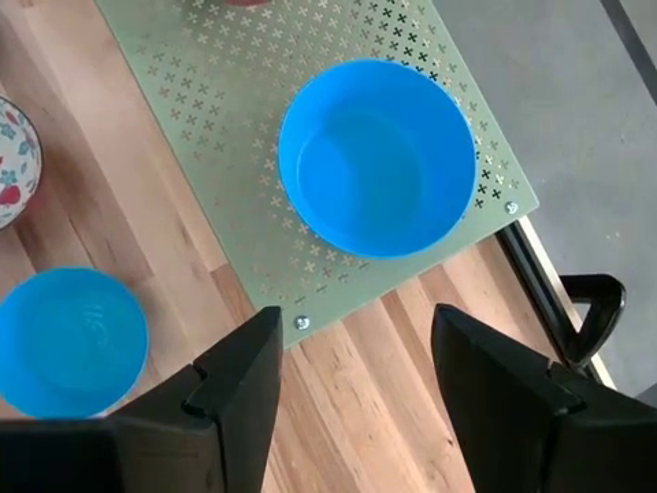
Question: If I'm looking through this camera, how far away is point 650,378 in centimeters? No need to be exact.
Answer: roughly 148 centimetres

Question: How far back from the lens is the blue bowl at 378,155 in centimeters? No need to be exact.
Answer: roughly 30 centimetres

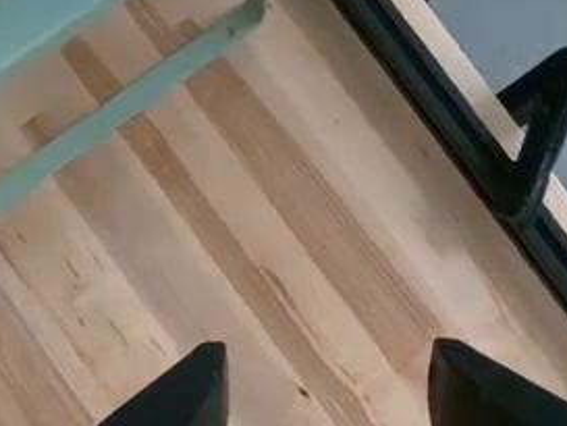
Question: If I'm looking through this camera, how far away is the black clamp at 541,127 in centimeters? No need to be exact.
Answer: roughly 36 centimetres

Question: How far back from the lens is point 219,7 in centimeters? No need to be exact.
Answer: roughly 39 centimetres

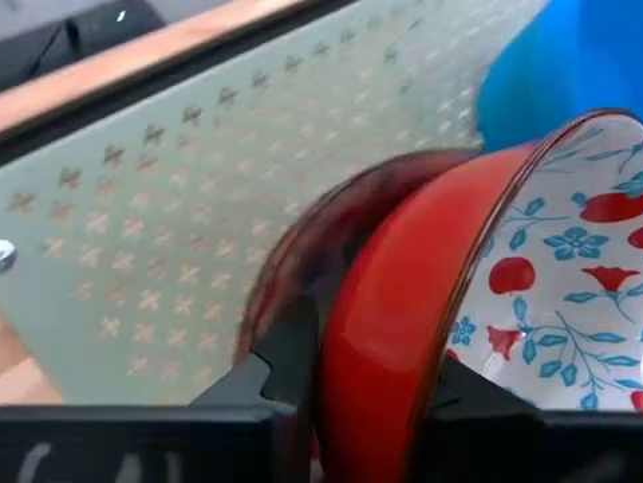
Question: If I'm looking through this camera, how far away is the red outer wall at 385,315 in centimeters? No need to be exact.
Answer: roughly 7 centimetres

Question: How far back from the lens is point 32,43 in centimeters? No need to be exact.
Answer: roughly 54 centimetres

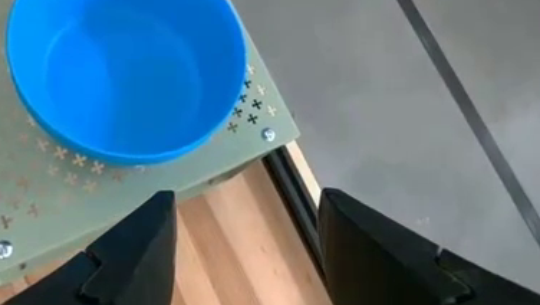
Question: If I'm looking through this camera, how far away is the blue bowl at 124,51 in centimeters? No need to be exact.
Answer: roughly 26 centimetres

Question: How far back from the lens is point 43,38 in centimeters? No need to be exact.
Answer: roughly 23 centimetres

